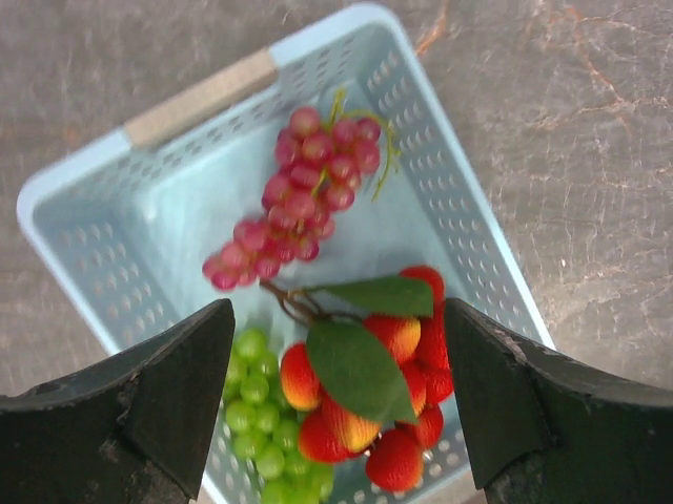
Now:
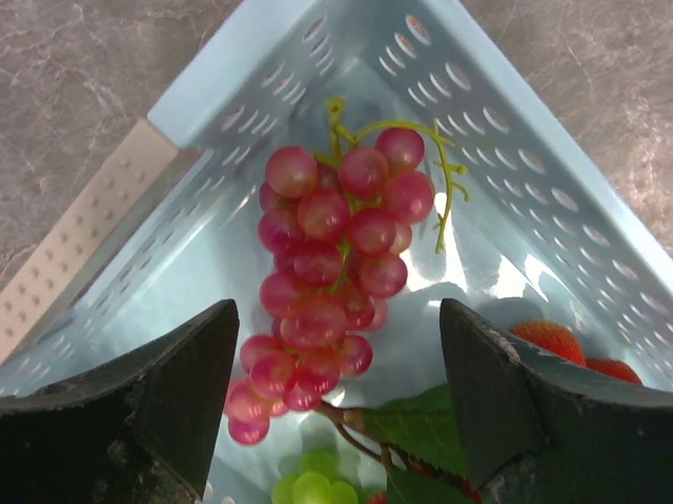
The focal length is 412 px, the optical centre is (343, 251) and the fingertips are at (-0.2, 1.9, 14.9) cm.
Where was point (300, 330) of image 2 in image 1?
[283, 213]
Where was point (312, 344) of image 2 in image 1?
[288, 225]
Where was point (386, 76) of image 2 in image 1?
[367, 93]
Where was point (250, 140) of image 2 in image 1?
[291, 96]
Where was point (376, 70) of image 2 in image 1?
[363, 89]
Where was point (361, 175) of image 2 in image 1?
[344, 132]
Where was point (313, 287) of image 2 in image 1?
[300, 188]
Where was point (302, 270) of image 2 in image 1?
[296, 176]
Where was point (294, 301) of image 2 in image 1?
[286, 194]
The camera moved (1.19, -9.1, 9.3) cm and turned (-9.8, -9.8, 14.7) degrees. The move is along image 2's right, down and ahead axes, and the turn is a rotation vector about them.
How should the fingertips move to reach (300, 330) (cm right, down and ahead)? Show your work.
In image 1: (283, 213)
Lens distortion: small
Corrected for the turn = (283, 213) rotated by (9.8, 9.8, -14.7) degrees = (336, 150)
Shift in y = 150 − 330 = -180 px
Pixels from centre = 150 − 251 = -101 px
Depth = (focal length × move down − pixels from centre × move ahead) ÷ shift = (412 × (-9.1) − (-101) × 9.3) ÷ (-180) = (-3749.2 − (-939.3)) ÷ (-180) = -2809.9 ÷ (-180) = 15.6 cm
Right of the camera = (x − centre x) × depth ÷ focal length = (300 − 343) × 15.6 ÷ 412 = -1.6 cm
Down from the camera = (y − centre y) × depth ÷ focal length = (330 − 251) × 15.6 ÷ 412 = 3.0 cm
Offset = (right, down, depth) − fingertips = (-1.6, 3.0, 15.6) − (-0.2, 1.9, 14.9) = (-1.4, 1.1, 0.7) cm
Would closing now pinch that exact spot? maybe
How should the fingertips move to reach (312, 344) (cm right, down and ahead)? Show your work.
In image 1: (288, 225)
Lens distortion: small
Corrected for the turn = (288, 225) rotated by (9.8, 9.8, -14.7) degrees = (344, 160)
Shift in y = 160 − 344 = -184 px
Pixels from centre = 160 − 251 = -91 px
Depth = (focal length × move down − pixels from centre × move ahead) ÷ shift = (412 × (-9.1) − (-91) × 9.3) ÷ (-184) = (-3749.2 − (-846.3)) ÷ (-184) = -2902.9 ÷ (-184) = 15.8 cm
Right of the camera = (x − centre x) × depth ÷ focal length = (312 − 343) × 15.8 ÷ 412 = -1.2 cm
Down from the camera = (y − centre y) × depth ÷ focal length = (344 − 251) × 15.8 ÷ 412 = 3.6 cm
Offset = (right, down, depth) − fingertips = (-1.2, 3.6, 15.8) − (-0.2, 1.9, 14.9) = (-1.0, 1.7, 0.9) cm
Would closing now pinch that exact spot? maybe
